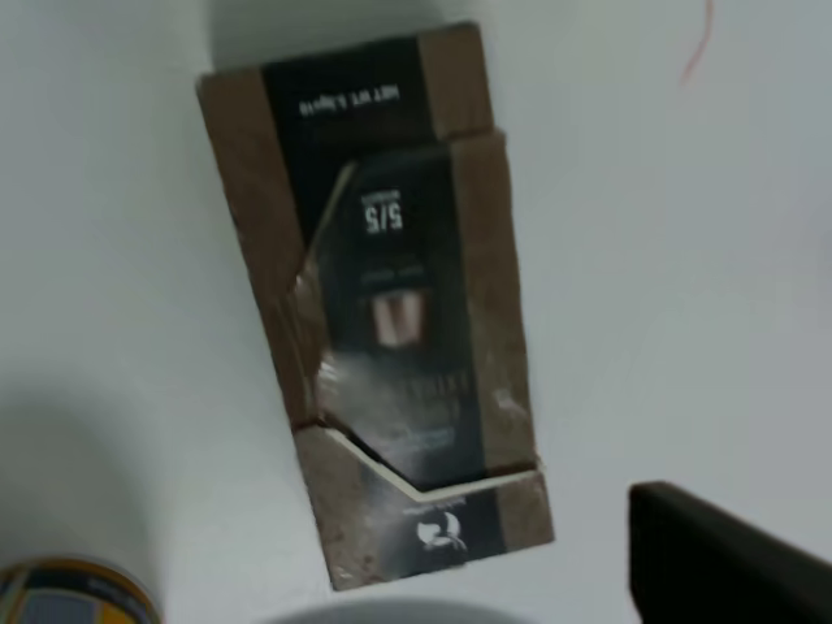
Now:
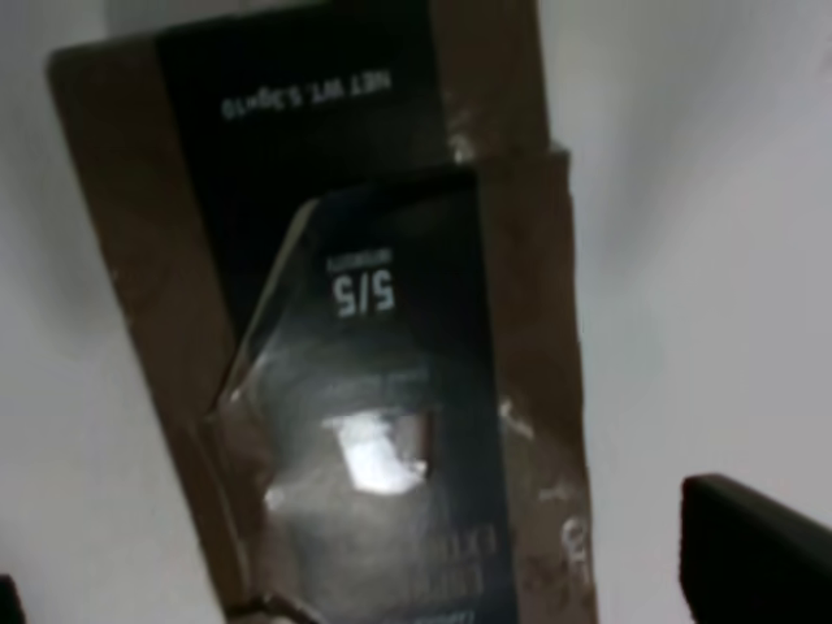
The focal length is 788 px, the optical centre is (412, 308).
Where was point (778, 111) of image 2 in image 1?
[695, 116]
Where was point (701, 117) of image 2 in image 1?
[644, 121]
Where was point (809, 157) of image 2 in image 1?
[719, 147]
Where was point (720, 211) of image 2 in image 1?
[661, 183]
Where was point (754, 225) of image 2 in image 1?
[684, 193]
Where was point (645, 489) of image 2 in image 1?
[617, 381]
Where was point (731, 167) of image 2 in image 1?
[666, 153]
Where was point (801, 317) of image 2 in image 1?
[721, 257]
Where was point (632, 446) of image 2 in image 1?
[607, 349]
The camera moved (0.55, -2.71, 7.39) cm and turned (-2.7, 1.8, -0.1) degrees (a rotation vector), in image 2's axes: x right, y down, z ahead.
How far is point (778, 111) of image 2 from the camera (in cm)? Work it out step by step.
Same point in image 1: (695, 116)
Lens distortion: small
Without the rotation = (695, 116) rotated by (2.7, -1.8, 0.1) degrees = (671, 79)
Disparity in x = 671 - 778 = -107 px
Pixels from centre = 671 - 412 = 259 px
Depth = (focal length · move right - pixels from centre · move ahead) / disparity = (788 · 0.55 - 259 · 7.39) / (-107) = (433.4 - 1914.01) / (-107) = -1480.61 / (-107) = 13.8 cm
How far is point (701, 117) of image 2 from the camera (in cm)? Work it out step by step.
Same point in image 1: (644, 121)
Lens distortion: small
Without the rotation = (644, 121) rotated by (2.7, -1.8, 0.1) degrees = (620, 84)
Disparity in x = 620 - 701 = -81 px
Pixels from centre = 620 - 412 = 208 px
Depth = (focal length · move right - pixels from centre · move ahead) / disparity = (788 · 0.55 - 208 · 7.39) / (-81) = (433.4 - 1537.12) / (-81) = -1103.72 / (-81) = 13.6 cm
